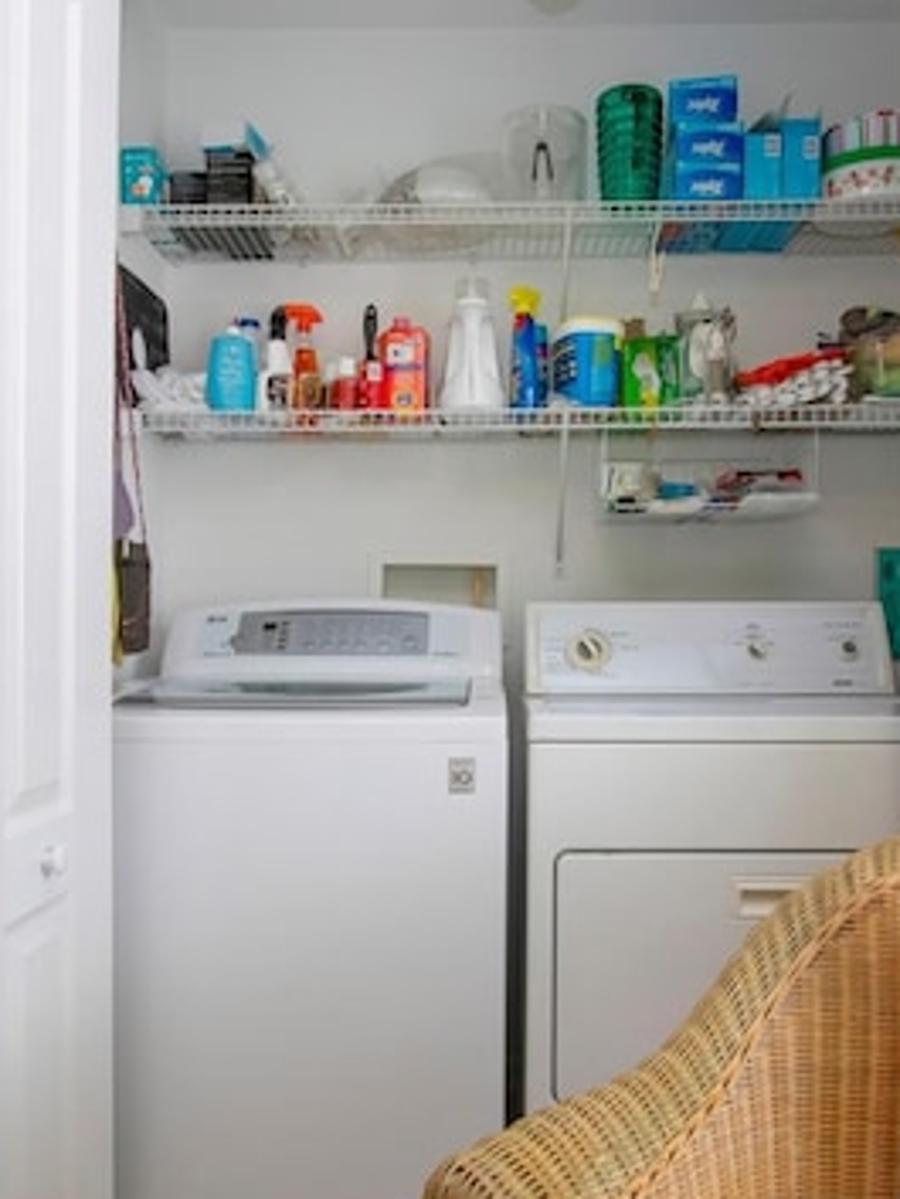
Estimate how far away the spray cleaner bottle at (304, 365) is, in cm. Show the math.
Endpoints: (301, 302), (309, 413)
Physical size ≈ 22.4 cm
Size in pixels = √((309 - 301)² + (413 - 302)²) = 111 px
Focal length ≈ 1090 px
Distance = focal length × physical size / size in pixels = 1090 × 22.4 / 111 = 220.0 cm
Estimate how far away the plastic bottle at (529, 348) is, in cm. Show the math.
Endpoints: (528, 285), (529, 412)
Physical size ≈ 25.2 cm
Size in pixels = √((529 - 528)² + (412 - 285)²) = 127 px
Distance = focal length × physical size / size in pixels = 1090 × 25.2 / 127 = 216.3 cm
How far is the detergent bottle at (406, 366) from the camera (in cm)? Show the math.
Endpoints: (402, 316), (404, 416)
Physical size ≈ 19.7 cm
Size in pixels = √((404 - 402)² + (416 - 316)²) = 100 px
Distance = focal length × physical size / size in pixels = 1090 × 19.7 / 100 = 214.7 cm
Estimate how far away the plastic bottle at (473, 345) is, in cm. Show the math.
Endpoints: (474, 277), (474, 415)
Physical size ≈ 27.3 cm
Size in pixels = 415 - 277 = 138 px
Distance = focal length × physical size / size in pixels = 1090 × 27.3 / 138 = 215.6 cm
